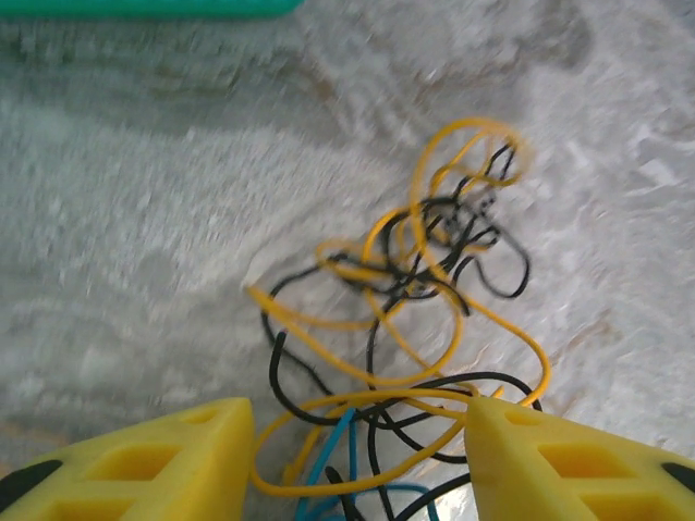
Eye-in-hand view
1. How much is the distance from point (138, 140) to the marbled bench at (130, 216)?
28 mm
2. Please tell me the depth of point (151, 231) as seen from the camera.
126 mm
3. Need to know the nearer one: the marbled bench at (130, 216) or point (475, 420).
point (475, 420)
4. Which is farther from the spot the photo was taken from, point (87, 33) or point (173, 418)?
point (87, 33)
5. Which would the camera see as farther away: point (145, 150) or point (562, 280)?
point (562, 280)
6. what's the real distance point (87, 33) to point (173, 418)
136 mm
